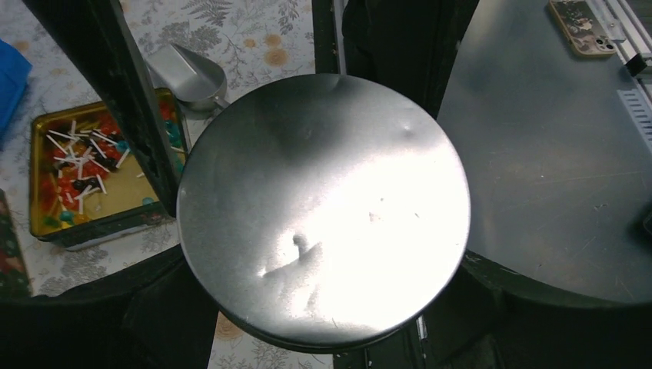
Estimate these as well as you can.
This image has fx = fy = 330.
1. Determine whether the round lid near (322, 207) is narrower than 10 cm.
Yes
